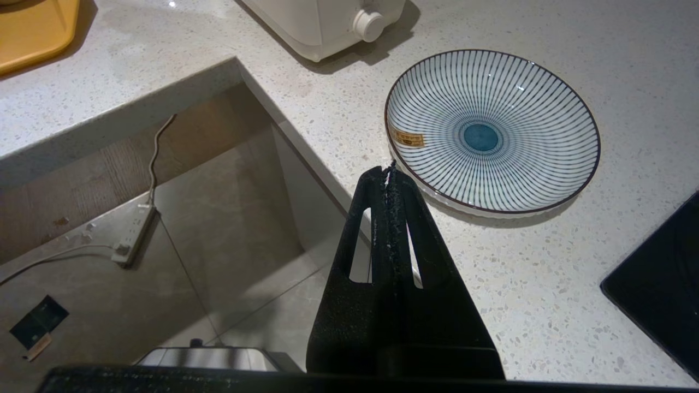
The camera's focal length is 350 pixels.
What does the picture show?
A black gripper reaches over a pale speckled counter beside a round striped plate, with a tiled floor and a power strip visible below.
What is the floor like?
The floor is covered in large greyish tiles.
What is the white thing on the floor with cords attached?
A power strip
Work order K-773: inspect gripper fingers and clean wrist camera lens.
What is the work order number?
The work order number is K-773.
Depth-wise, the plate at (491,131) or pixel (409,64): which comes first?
plate at (491,131)
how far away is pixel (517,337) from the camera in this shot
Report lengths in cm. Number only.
25.3
